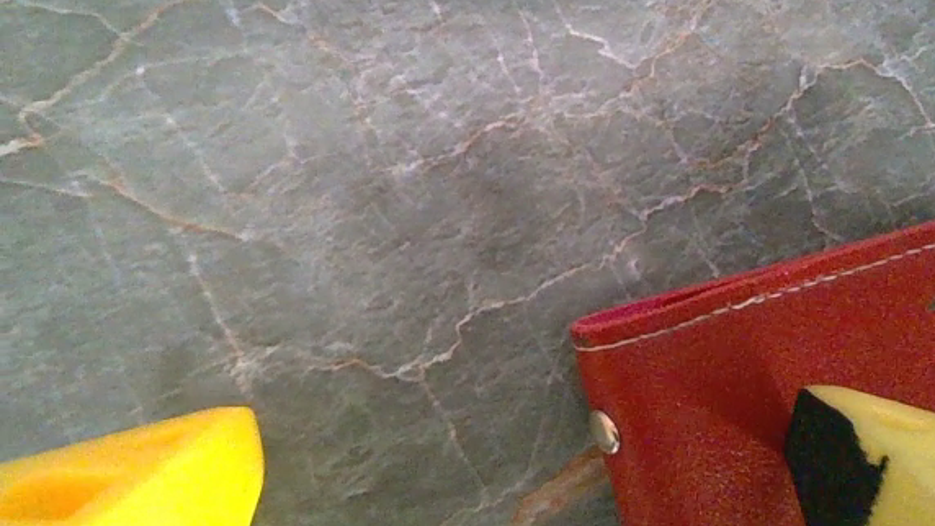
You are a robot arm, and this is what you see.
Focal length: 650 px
The sideways correction needed to align the end effector with the red cover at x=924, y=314 is 2.4 in right.
To face the red cover head-on, the arm should shift in its camera frame up.
The approach-axis offset between the TCP and the red cover is 0.4 in.
